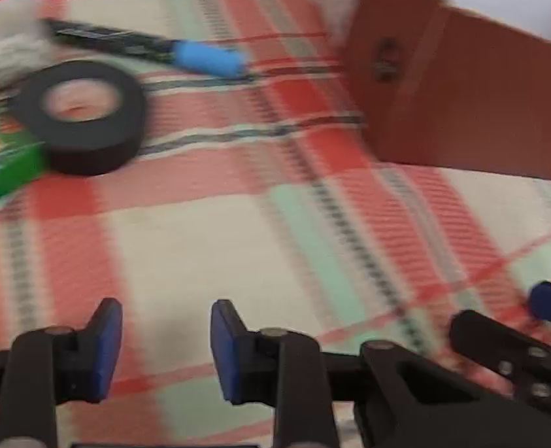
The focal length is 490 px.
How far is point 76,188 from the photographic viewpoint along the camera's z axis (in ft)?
0.695

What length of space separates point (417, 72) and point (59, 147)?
0.574ft

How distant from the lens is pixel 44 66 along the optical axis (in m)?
0.234

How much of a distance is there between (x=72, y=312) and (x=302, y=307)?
9.3cm

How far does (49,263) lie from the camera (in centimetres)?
18.3

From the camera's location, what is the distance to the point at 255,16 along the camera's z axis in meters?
0.342

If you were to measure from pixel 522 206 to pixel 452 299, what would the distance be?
0.106m

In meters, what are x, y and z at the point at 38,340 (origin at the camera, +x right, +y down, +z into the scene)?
(-0.047, 0.024, 0.089)

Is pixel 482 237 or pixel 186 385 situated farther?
pixel 482 237

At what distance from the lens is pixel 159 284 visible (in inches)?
7.56

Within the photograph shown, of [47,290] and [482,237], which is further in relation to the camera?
[482,237]

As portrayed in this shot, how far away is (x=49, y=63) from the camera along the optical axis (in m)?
0.237

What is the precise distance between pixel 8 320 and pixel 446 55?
22.3cm

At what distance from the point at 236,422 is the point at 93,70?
0.635 ft

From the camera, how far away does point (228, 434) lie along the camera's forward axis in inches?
6.33

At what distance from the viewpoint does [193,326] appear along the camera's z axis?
7.27 inches

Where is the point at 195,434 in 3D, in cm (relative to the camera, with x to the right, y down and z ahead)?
(-2.5, 7.4, 15.8)

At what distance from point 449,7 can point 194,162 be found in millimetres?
145

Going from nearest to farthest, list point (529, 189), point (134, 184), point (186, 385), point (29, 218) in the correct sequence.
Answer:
point (186, 385)
point (29, 218)
point (134, 184)
point (529, 189)

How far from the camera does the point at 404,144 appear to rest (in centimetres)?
26.6

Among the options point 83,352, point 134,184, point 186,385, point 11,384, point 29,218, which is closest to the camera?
point 11,384

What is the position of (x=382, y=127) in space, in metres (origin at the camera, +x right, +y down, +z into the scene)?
(0.060, -0.051, 0.262)

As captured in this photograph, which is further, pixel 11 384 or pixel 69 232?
pixel 69 232
